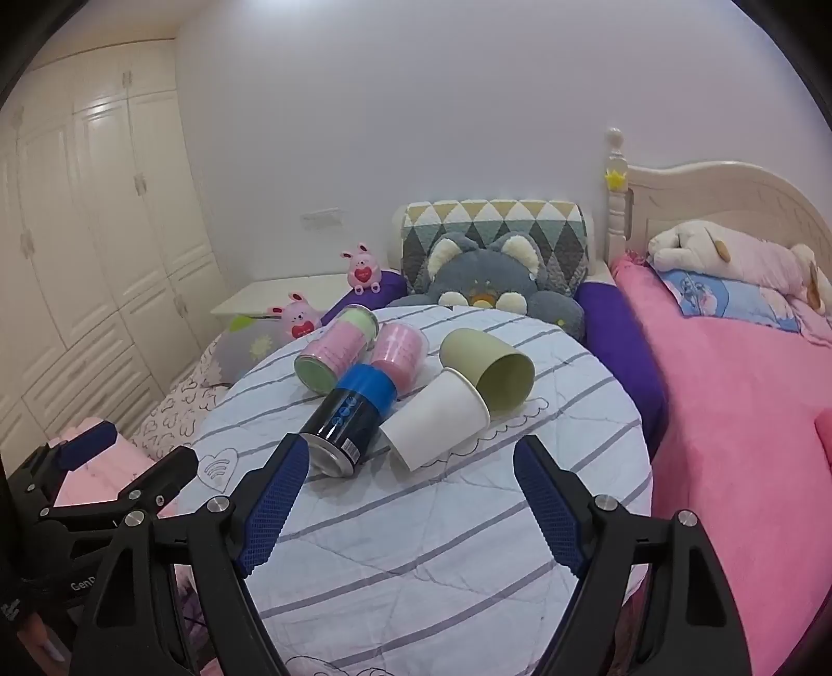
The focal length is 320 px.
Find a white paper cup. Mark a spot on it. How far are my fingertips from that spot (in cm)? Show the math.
Where the fingertips would meet: pixel (412, 444), depth ≈ 12.9 cm
White paper cup: pixel (449, 412), depth ≈ 28.0 cm
Ahead = object depth − fingertip depth = 28.0 − 12.9 = 15.1 cm
Right of the fingertips ≈ 3.4 cm
Down from the fingertips ≈ 1.3 cm
Straight-line distance = √(ahead² + right² + down²) = √(15.1² + 3.4² + 1.3²) = 15.5 cm
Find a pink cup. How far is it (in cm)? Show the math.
Pixel: (400, 353)
Edge pixels: (374, 349), (421, 367)
Apparent size = √((421 − 374)² + (367 − 349)²) = 50 px
Physical size ≈ 6.1 cm
Distance from the camera = focal length × physical size / apparent size = 320 × 6.1 / 50 = 39.0 cm
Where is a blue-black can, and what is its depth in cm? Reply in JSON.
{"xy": [339, 432], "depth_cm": 27.7}
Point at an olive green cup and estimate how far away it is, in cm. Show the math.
Pixel: (501, 372)
Edge pixels: (455, 329), (523, 401)
Apparent size = √((523 − 455)² + (401 − 329)²) = 99 px
Physical size ≈ 11.4 cm
Distance from the camera = focal length × physical size / apparent size = 320 × 11.4 / 99 = 36.8 cm
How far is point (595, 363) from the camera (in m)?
0.377
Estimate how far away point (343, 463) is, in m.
0.274
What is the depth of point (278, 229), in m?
1.517
